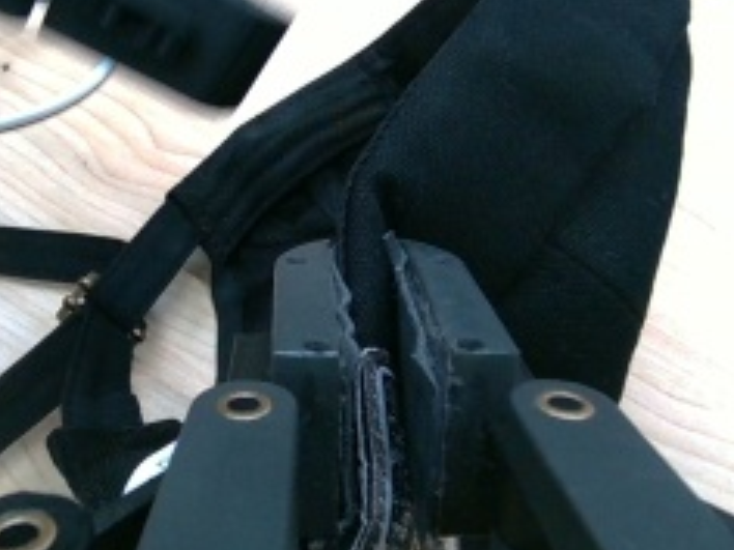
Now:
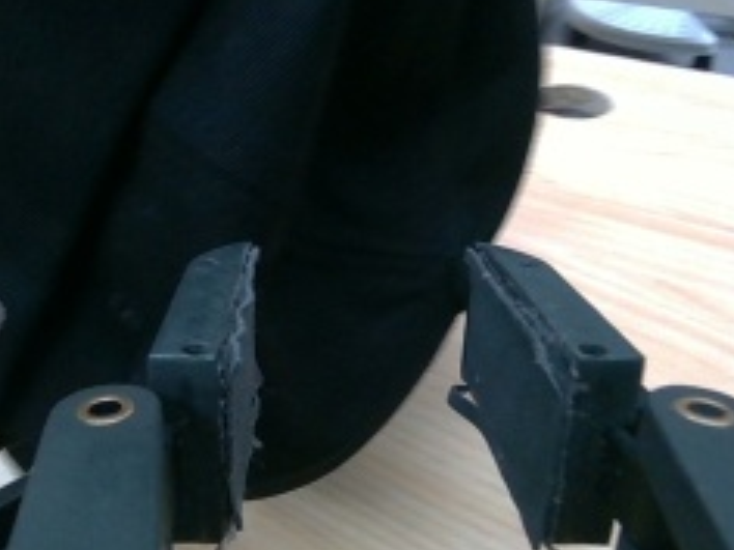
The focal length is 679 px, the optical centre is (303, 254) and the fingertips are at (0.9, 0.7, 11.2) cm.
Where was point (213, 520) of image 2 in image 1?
[327, 516]
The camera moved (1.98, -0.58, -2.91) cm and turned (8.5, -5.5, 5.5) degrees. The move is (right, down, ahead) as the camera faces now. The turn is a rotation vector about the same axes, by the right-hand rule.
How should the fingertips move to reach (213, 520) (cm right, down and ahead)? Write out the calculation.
Same point in image 1: (327, 516)
Lens distortion: small
Without the rotation = (327, 516) rotated by (-8.5, 5.5, -5.5) degrees = (429, 636)
Shift in x = 429 − 213 = 216 px
Pixels from centre = 429 − 303 = 126 px
Depth = (focal length × move right − pixels from centre × move ahead) ÷ shift = (679 × 1.98 − 126 × (-2.91)) ÷ 216 = (1344.42 − (-366.66)) ÷ 216 = 1711.08 ÷ 216 = 7.9 cm
Right of the camera = (x − centre x) × depth ÷ focal length = (213 − 303) × 7.9 ÷ 679 = -1.0 cm
Down from the camera = (y − centre y) × depth ÷ focal length = (520 − 254) × 7.9 ÷ 679 = 3.1 cm
From the fingertips = (right, down, depth) − fingertips = (-1.0, 3.1, 7.9) − (0.9, 0.7, 11.2) = (-1.9, 2.4, -3.3) cm
Between the fingers? maybe
